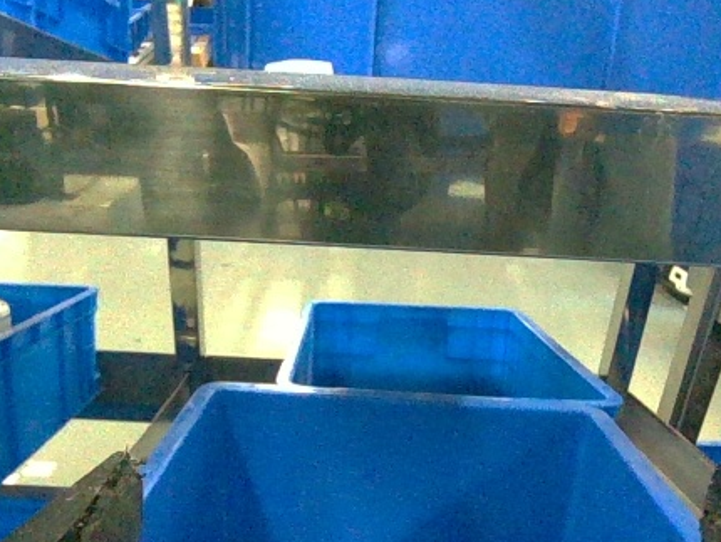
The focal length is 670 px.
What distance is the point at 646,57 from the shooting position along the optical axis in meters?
0.566

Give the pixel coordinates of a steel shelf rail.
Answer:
[347, 153]

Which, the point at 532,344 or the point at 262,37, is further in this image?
the point at 532,344

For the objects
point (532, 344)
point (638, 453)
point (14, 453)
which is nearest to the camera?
point (638, 453)

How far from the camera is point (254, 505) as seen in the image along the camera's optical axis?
0.600 meters

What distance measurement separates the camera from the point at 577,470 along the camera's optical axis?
0.578 metres

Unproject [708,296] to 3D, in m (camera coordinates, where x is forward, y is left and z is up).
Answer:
(0.944, -0.492, -0.036)

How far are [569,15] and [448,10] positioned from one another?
0.322 feet

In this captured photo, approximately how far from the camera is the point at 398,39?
561mm

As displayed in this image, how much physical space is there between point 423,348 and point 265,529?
0.483 metres

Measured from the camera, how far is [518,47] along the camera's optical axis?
0.562 m

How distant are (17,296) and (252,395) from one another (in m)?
0.623

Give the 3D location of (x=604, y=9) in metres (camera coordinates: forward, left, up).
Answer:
(0.556, -0.196, 0.210)

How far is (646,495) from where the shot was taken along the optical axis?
450 mm

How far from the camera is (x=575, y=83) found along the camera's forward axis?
1.863ft

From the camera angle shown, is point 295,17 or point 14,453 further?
point 14,453

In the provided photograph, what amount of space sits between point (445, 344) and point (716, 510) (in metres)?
0.950

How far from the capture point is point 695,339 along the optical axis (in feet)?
3.173
